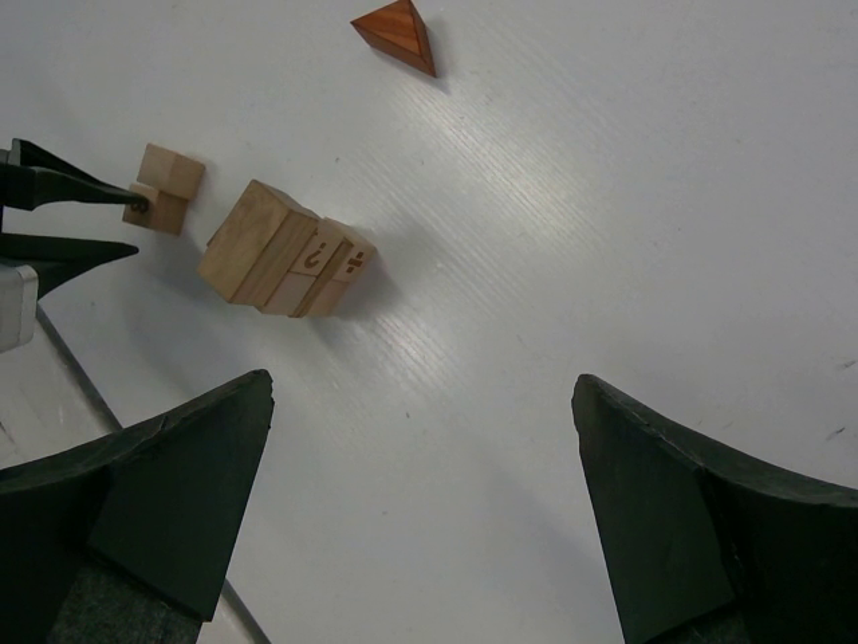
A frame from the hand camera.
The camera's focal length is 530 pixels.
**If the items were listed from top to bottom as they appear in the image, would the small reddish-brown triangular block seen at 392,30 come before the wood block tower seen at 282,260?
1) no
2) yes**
2)

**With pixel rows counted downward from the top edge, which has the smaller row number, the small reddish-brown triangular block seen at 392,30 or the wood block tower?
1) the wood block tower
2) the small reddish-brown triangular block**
2)

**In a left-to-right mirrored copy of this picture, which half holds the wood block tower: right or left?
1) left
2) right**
2)

